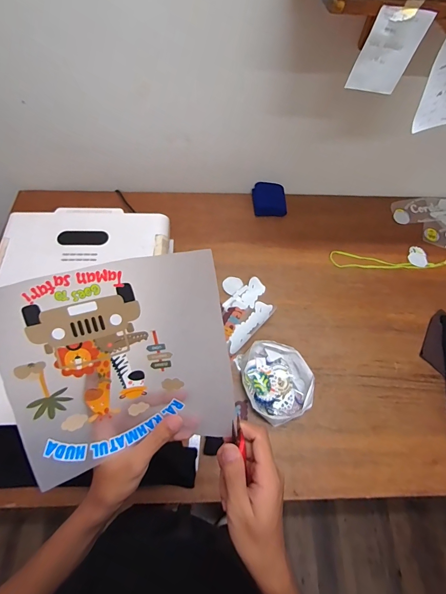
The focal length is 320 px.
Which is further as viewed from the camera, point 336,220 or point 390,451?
point 336,220

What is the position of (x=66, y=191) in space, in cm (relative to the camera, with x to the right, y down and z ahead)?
(-53.8, -36.4, 106.9)

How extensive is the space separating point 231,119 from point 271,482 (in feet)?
3.09

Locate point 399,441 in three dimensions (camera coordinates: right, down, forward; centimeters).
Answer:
(42.7, 34.8, 78.9)

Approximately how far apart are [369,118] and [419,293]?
54.7 centimetres

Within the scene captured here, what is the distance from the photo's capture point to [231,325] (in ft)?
2.93

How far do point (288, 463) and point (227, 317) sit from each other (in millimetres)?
385

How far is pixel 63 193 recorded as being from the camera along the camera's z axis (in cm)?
106.2

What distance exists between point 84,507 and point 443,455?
82.0cm

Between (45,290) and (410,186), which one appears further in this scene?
(410,186)

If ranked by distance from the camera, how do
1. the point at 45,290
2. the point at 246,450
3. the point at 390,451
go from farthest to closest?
the point at 390,451, the point at 246,450, the point at 45,290

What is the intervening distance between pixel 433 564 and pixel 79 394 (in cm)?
176.2

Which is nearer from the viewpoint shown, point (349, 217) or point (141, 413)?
point (141, 413)

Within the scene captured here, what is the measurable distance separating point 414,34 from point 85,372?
60.4 centimetres

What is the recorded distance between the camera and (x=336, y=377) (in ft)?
2.79

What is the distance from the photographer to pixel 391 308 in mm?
949

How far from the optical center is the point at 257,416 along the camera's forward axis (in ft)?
2.59

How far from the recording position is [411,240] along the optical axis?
1.07 m

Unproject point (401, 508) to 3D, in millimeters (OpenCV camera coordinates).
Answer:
(777, 916, 1430)

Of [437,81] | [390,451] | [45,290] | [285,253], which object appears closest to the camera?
[45,290]

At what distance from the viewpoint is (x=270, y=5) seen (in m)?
0.71

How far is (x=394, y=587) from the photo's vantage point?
132.1 centimetres

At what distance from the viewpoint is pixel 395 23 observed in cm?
41.5
